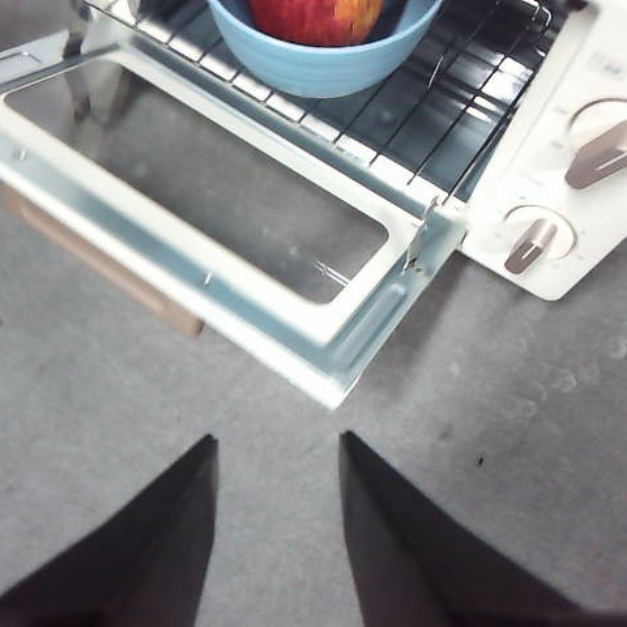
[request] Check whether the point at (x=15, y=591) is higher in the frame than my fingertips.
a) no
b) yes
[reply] a
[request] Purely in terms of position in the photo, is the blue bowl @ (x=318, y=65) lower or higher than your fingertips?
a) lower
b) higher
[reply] b
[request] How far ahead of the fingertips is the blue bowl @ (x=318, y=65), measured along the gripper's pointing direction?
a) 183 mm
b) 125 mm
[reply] a
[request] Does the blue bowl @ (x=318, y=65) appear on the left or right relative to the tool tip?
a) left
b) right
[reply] b
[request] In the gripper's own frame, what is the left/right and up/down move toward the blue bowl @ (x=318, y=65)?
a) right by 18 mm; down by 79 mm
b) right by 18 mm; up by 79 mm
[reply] b
